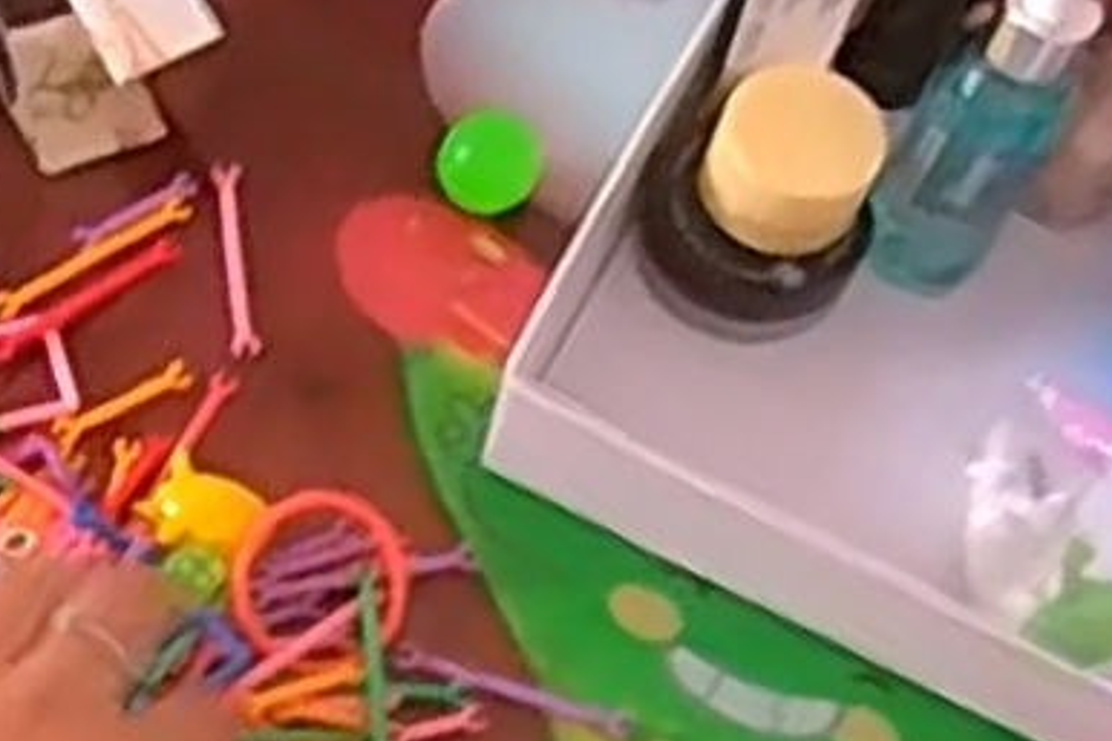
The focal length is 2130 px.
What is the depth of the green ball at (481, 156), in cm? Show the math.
Endpoints: (487, 105), (487, 222)
Real size: about 3.4 cm
Size in pixels = 222 - 105 = 117 px
Distance = focal length * real size / size in pixels = 2130 * 3.4 / 117 = 61.9 cm
